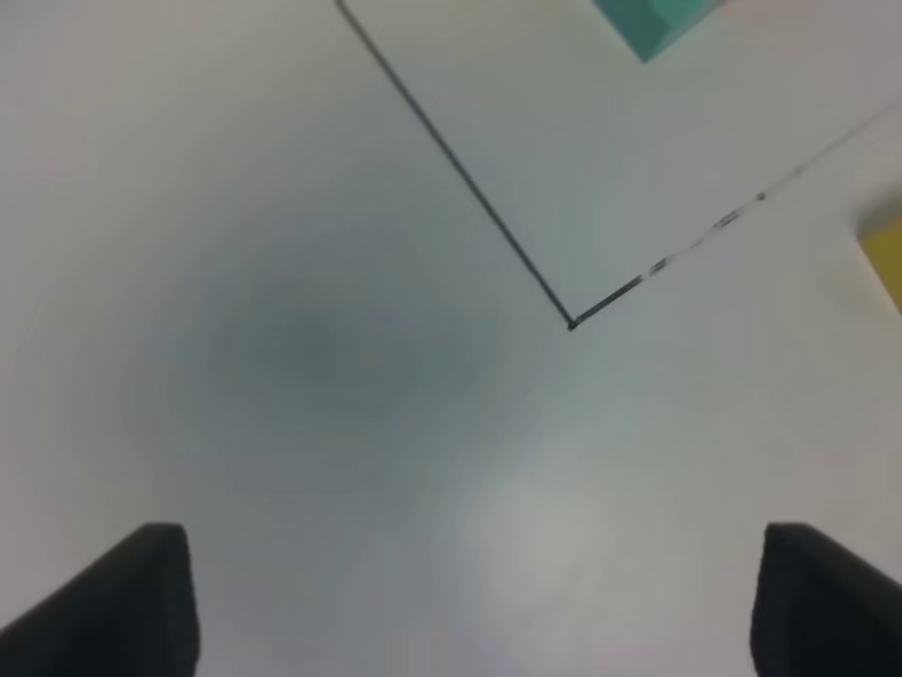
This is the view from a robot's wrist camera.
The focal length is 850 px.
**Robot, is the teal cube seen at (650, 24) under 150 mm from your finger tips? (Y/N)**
N.

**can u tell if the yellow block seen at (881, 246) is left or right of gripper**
Right.

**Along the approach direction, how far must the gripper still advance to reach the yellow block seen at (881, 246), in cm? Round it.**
23 cm.

